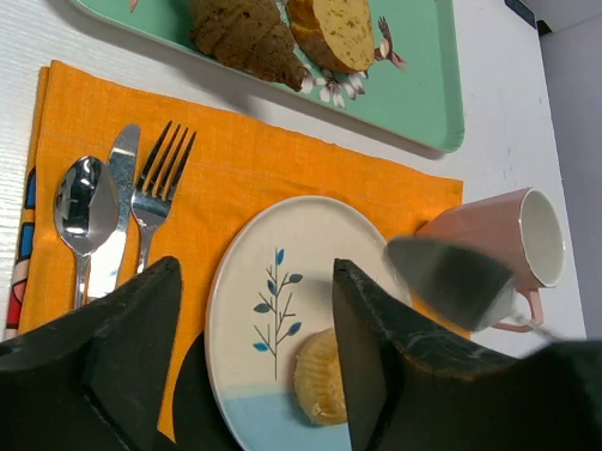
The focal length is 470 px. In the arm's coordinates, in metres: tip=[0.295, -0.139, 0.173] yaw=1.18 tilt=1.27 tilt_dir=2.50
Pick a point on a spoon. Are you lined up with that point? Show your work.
Spoon: pixel (85, 200)
Going straight down, the gripper lands at: (90, 307)
Offset right in the image: about -0.016 m
Offset up in the image: about 0.055 m
Image right, in the arm's axes = (cos(yaw), sin(yaw)) = (cos(1.18), sin(1.18)) = (0.381, 0.925)
Image up, in the arm's axes = (-sin(yaw), cos(yaw)) = (-0.925, 0.381)
Move = offset right * image right + offset up * image up = -0.016 * (0.381, 0.925) + 0.055 * (-0.925, 0.381) = (-0.057, 0.006) m
New position = tip + move = (0.295, -0.139) + (-0.057, 0.006) = (0.238, -0.133) m
Length of the move = sqrt((-0.057)^2 + 0.006^2) = 0.057 m
Lined up (within 0.02 m)? 0.057 >= 0.02, so no
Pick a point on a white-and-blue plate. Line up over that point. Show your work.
White-and-blue plate: pixel (272, 288)
Going straight down, the gripper lands at: (90, 307)
Offset right in the image: about 0.122 m
Offset up in the image: about 0.021 m
Image right, in the arm's axes = (cos(yaw), sin(yaw)) = (cos(1.18), sin(1.18)) = (0.381, 0.925)
Image up, in the arm's axes = (-sin(yaw), cos(yaw)) = (-0.925, 0.381)
Move = offset right * image right + offset up * image up = 0.122 * (0.381, 0.925) + 0.021 * (-0.925, 0.381) = (0.027, 0.121) m
New position = tip + move = (0.295, -0.139) + (0.027, 0.121) = (0.322, -0.018) m
Length of the move = sqrt(0.027^2 + 0.121^2) = 0.124 m
Lined up to begin with (within 0.02 m)? 0.124 >= 0.02, so no
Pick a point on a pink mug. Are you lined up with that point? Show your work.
Pink mug: pixel (514, 226)
Going straight down, the gripper lands at: (90, 307)
Offset right in the image: about 0.287 m
Offset up in the image: about 0.074 m
Image right, in the arm's axes = (cos(yaw), sin(yaw)) = (cos(1.18), sin(1.18)) = (0.381, 0.925)
Image up, in the arm's axes = (-sin(yaw), cos(yaw)) = (-0.925, 0.381)
Move = offset right * image right + offset up * image up = 0.287 * (0.381, 0.925) + 0.074 * (-0.925, 0.381) = (0.041, 0.294) m
New position = tip + move = (0.295, -0.139) + (0.041, 0.294) = (0.336, 0.155) m
Length of the move = sqrt(0.041^2 + 0.294^2) = 0.297 m
Lined up (within 0.02 m)? 0.297 >= 0.02, so no
